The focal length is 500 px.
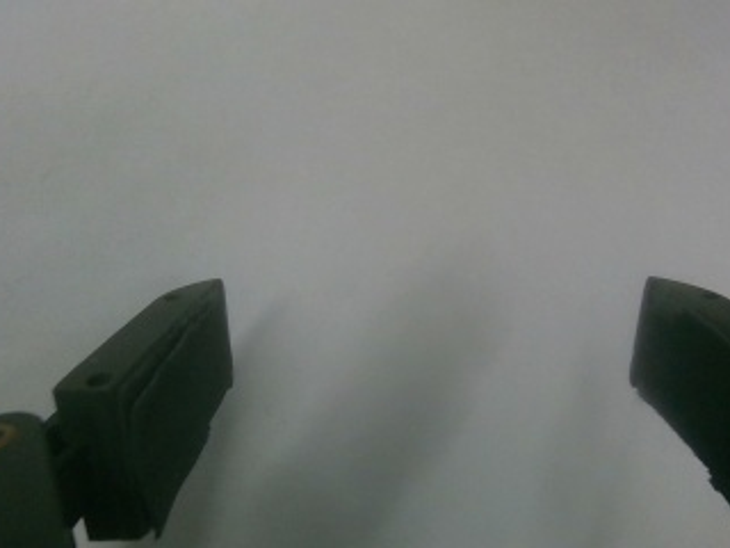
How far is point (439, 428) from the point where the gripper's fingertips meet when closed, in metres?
0.034

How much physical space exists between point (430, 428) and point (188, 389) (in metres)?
0.067

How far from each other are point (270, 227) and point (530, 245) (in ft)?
0.255

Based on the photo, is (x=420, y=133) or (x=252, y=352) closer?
(x=252, y=352)

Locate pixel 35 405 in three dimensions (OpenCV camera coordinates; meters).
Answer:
(-0.069, 0.027, 0.105)

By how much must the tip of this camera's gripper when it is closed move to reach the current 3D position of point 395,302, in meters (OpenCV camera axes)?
(-0.005, 0.000, 0.020)

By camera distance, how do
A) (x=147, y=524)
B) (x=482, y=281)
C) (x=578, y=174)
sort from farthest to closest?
(x=578, y=174) > (x=482, y=281) > (x=147, y=524)

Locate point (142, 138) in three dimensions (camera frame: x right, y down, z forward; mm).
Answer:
(-60, -37, 136)

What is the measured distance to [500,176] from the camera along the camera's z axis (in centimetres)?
15.8

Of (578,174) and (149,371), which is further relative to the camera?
(578,174)

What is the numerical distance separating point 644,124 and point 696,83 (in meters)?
0.044

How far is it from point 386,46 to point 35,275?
127mm

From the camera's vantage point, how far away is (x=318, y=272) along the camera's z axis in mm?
131

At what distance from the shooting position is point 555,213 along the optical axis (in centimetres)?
15.7

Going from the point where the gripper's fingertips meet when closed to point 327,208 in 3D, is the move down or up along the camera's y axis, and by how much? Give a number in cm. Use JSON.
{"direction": "up", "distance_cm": 2.6}

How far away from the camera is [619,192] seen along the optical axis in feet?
0.550

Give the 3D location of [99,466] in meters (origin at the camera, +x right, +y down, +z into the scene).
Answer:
(-0.033, 0.024, 0.063)

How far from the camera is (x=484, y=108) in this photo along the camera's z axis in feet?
0.553

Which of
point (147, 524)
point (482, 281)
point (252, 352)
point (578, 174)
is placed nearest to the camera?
point (147, 524)

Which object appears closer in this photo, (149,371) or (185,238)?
(149,371)

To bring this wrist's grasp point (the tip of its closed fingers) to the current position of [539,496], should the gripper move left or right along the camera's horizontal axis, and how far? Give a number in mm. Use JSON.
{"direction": "right", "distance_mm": 31}

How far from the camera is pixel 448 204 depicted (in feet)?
0.490

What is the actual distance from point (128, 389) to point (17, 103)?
0.363ft

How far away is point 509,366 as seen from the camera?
0.439 feet

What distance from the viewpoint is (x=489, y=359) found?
133mm

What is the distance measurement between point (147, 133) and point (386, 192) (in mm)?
68

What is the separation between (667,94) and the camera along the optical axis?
195 millimetres
